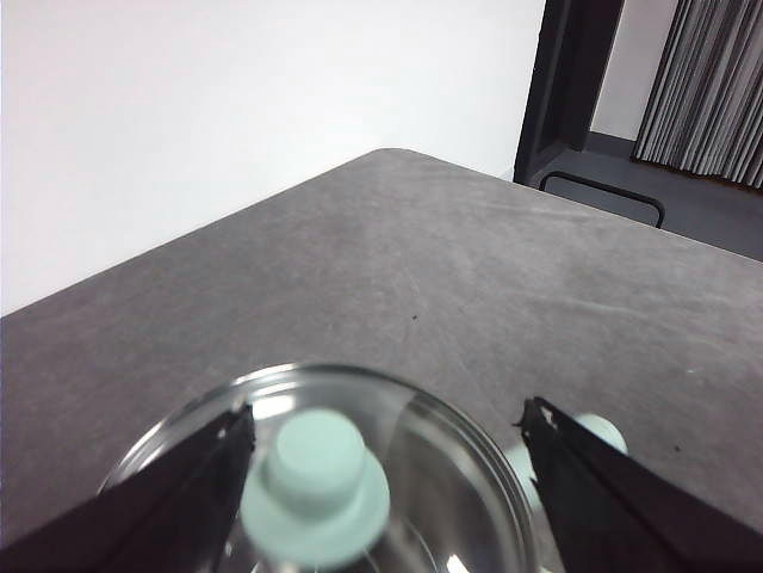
does the tool need to go right to center on the knob at 316,484
(Y/N) -> N
